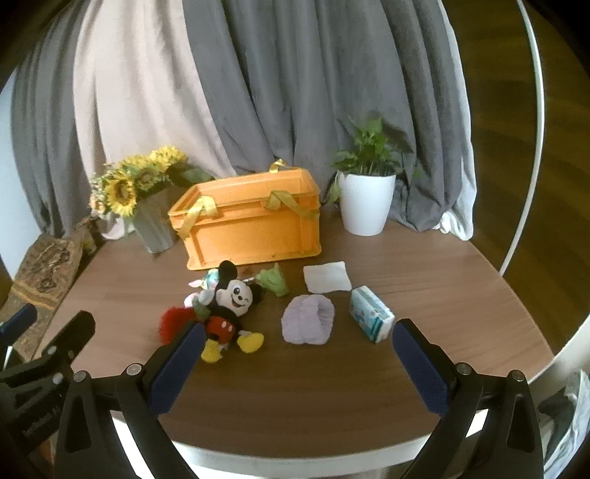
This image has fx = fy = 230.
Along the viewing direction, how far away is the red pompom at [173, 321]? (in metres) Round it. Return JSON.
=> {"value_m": 0.28}
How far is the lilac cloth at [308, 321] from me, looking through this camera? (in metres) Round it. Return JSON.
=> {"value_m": 0.28}
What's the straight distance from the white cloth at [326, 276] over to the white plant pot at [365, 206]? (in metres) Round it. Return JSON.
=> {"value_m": 0.19}
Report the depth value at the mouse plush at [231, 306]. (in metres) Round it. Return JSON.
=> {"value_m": 0.32}
